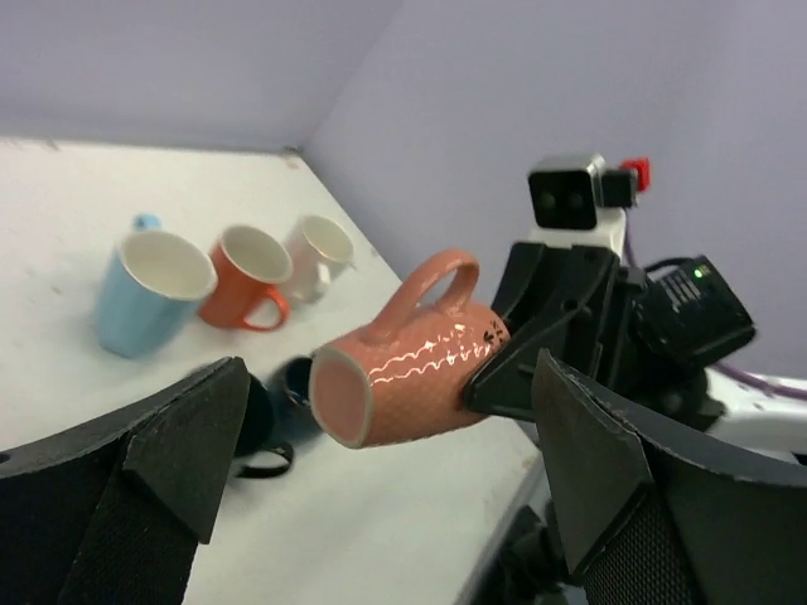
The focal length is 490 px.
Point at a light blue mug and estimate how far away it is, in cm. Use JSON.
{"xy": [141, 286], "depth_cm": 39.4}
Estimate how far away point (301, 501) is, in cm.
49.0
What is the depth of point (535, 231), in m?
0.31
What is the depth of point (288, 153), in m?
0.95
